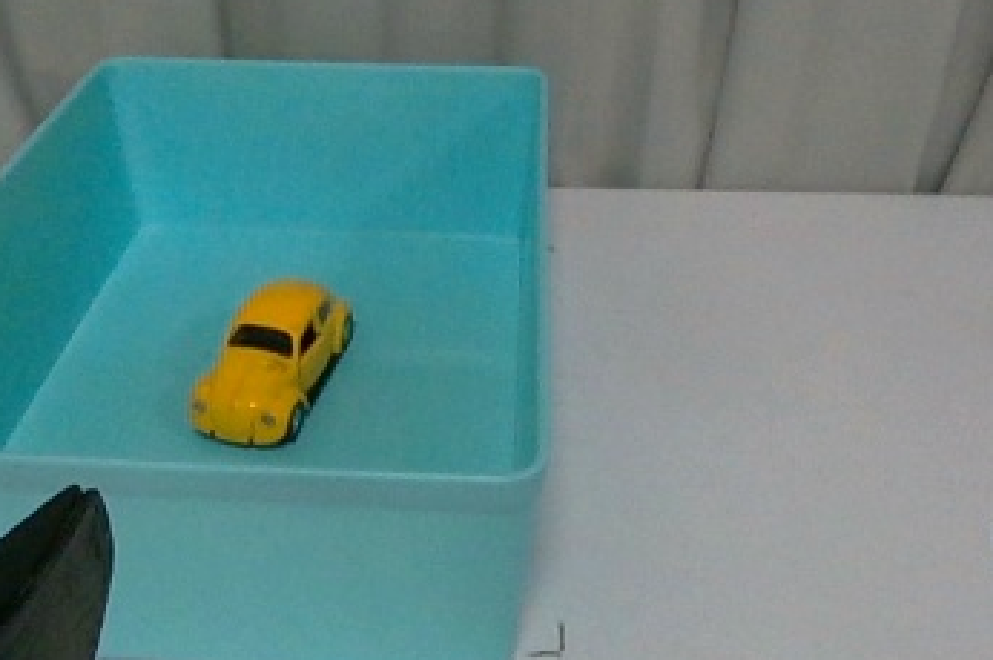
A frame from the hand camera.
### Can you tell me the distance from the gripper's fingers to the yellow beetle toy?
about 385 millimetres

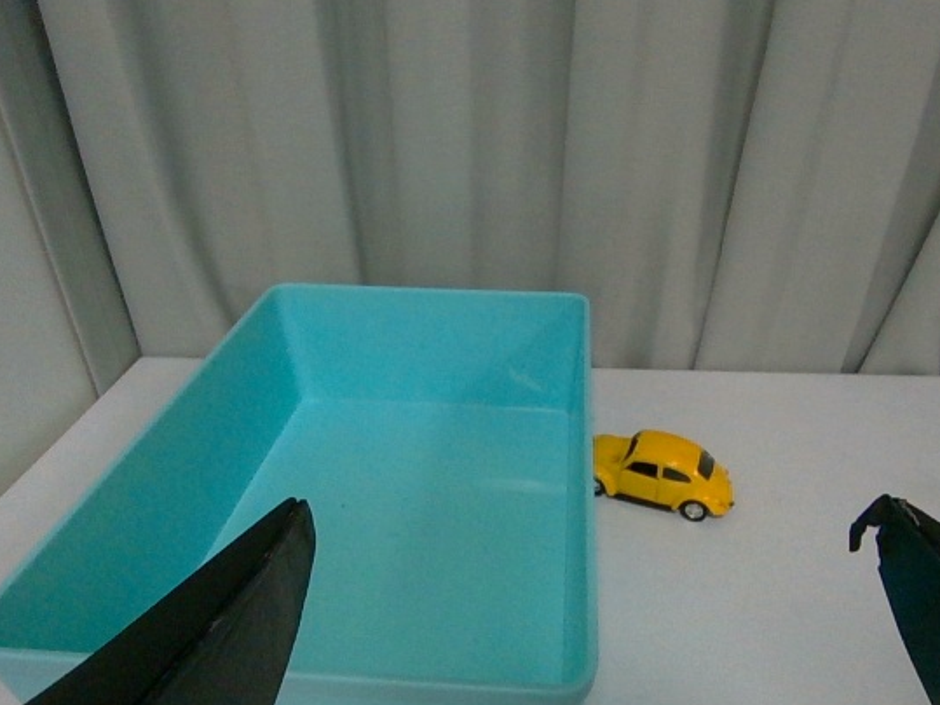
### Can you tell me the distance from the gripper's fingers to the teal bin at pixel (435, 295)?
about 423 millimetres

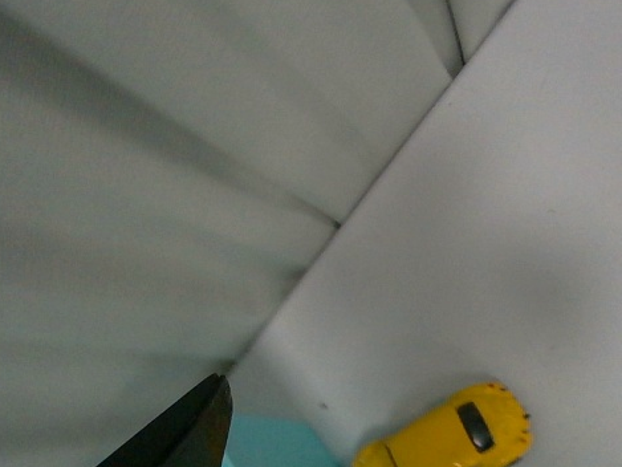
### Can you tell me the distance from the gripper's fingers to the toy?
about 184 millimetres

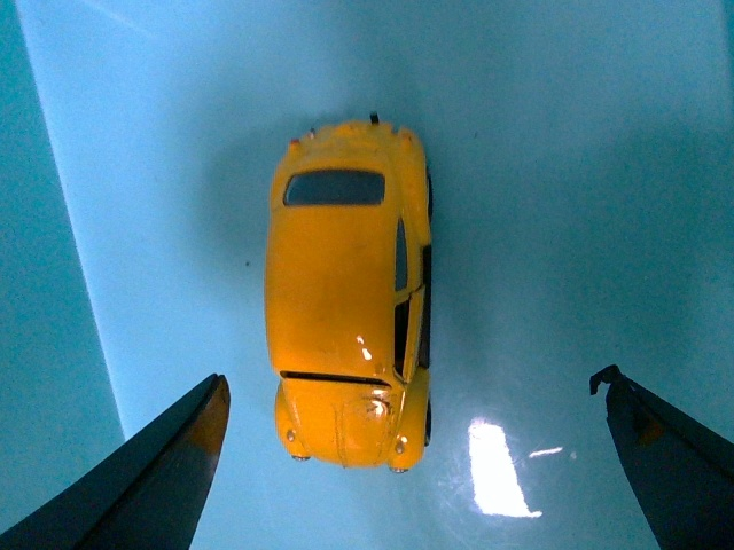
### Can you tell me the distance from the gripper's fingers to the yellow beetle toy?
about 25 millimetres

